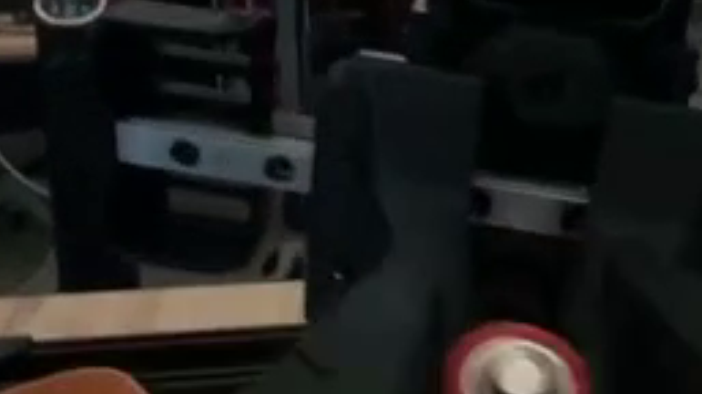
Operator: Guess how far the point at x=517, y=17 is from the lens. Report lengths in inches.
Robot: 6.8 in
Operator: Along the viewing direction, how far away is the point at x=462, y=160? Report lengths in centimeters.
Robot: 15.2 cm
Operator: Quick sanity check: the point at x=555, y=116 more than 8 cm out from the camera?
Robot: Yep
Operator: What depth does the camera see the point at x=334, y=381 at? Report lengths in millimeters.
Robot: 70 mm
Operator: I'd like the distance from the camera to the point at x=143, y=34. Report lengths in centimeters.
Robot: 18.4 cm
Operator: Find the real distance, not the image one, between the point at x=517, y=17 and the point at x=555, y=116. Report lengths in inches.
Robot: 0.9 in
